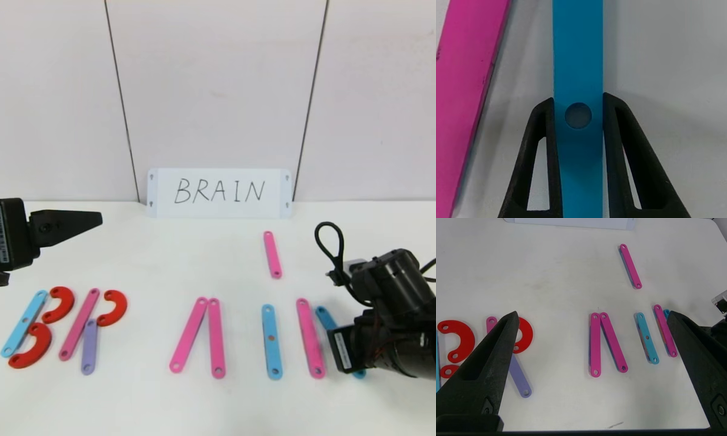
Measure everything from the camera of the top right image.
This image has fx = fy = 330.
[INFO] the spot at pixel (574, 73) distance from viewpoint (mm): 119
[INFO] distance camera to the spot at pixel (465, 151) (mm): 115
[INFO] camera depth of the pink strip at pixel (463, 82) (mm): 113
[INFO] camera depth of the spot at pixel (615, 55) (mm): 128
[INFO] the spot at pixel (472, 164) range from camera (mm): 127
